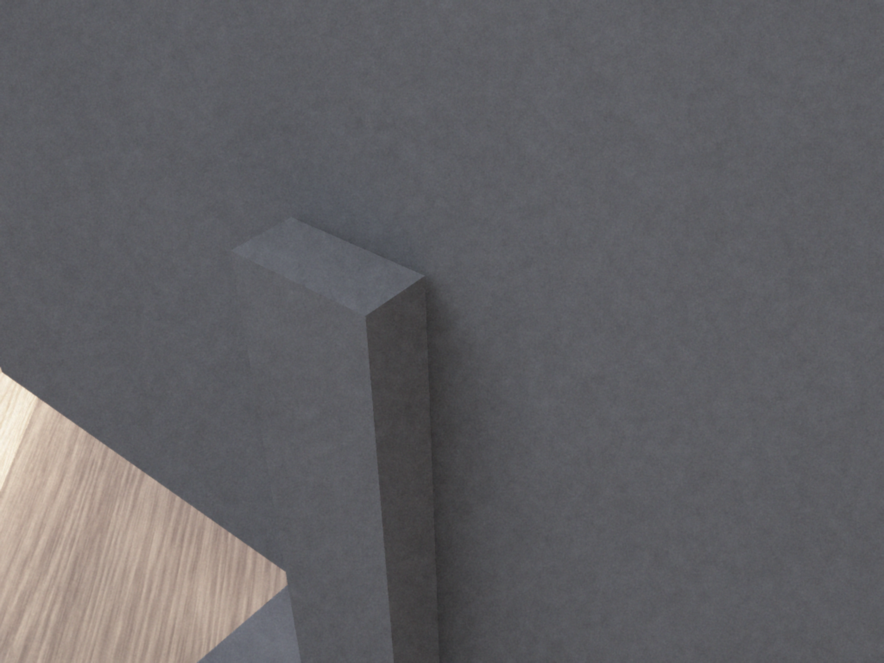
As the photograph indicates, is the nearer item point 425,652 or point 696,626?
point 696,626

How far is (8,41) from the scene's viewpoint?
38.4 cm

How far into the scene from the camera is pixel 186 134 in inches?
13.22

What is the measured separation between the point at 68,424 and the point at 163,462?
8.35 inches

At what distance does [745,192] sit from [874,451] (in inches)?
2.52

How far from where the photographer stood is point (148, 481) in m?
0.620

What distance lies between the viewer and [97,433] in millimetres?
523

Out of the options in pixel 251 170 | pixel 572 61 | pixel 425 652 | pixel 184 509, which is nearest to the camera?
pixel 572 61

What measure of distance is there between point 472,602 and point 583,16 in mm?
220

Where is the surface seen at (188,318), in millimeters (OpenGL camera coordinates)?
(-100, 5, -398)

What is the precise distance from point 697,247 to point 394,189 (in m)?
0.092

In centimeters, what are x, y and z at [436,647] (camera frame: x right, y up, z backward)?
(-0.2, -12.2, -38.9)

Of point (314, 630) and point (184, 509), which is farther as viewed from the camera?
point (184, 509)

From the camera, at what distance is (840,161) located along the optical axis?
19.4 centimetres

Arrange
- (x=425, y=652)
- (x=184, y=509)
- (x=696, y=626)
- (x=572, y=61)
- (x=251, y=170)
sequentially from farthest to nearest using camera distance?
(x=184, y=509) → (x=425, y=652) → (x=251, y=170) → (x=696, y=626) → (x=572, y=61)

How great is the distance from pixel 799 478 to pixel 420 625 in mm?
178

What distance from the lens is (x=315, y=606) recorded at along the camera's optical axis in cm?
38.5

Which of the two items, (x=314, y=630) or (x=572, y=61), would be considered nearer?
(x=572, y=61)

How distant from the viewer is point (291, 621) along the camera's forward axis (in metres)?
0.522

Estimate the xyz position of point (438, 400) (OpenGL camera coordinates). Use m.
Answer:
(-0.001, -0.021, -0.316)

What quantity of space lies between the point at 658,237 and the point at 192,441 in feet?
0.926

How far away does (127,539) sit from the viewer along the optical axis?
1.911 ft

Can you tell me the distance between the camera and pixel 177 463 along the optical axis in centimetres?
47.4
